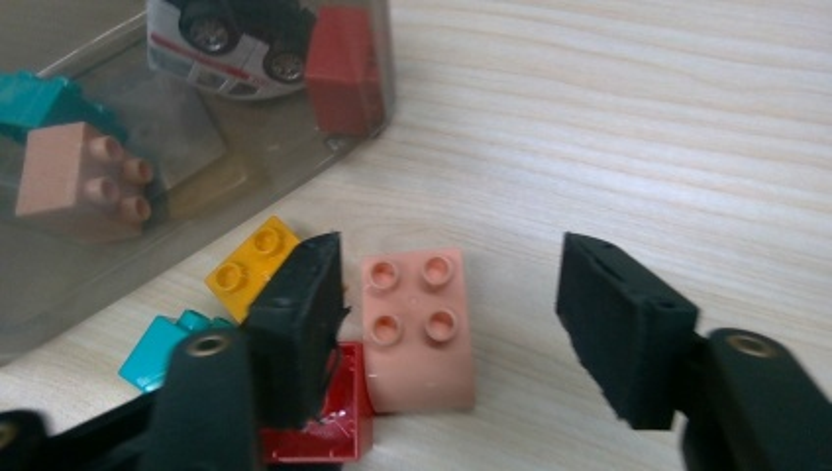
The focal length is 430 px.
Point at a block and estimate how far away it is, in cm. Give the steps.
Pixel: (415, 316)
Endpoints: (412, 251), (422, 408)
Span in the image = sqrt((422 - 412)**2 + (408 - 251)**2) = 157 px
Physical span ~ 4.7 cm
Distance = focal length * physical span / span in the image = 430 * 4.7 / 157 = 12.9 cm
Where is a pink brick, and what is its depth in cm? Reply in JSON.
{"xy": [85, 179], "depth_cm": 13.1}
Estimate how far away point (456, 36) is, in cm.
18.4
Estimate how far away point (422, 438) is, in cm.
13.6
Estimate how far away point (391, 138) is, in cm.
17.1
